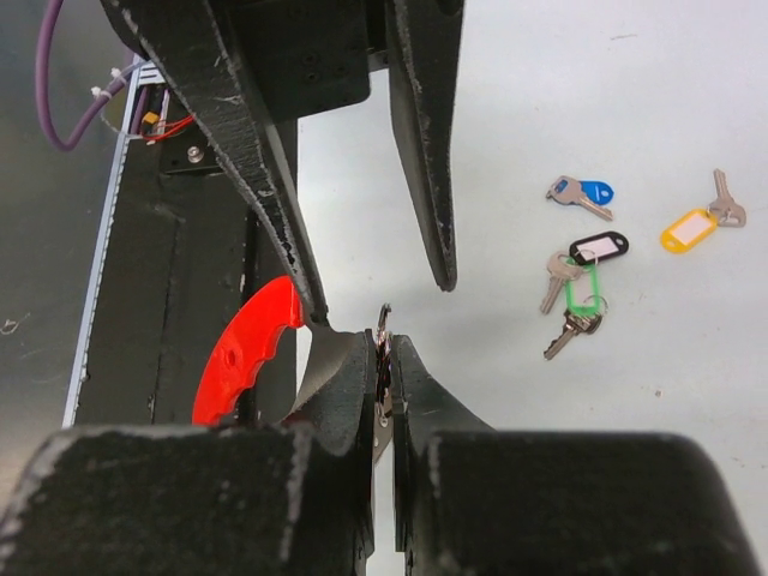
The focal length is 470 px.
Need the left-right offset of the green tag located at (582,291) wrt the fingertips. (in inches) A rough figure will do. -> Should be 6 in to the right.
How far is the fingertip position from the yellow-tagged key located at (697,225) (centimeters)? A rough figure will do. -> About 32 cm.
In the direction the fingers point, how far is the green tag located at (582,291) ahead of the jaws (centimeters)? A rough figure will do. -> Roughly 14 cm.
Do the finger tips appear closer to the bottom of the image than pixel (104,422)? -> No.
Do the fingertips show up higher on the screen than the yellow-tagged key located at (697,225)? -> No.
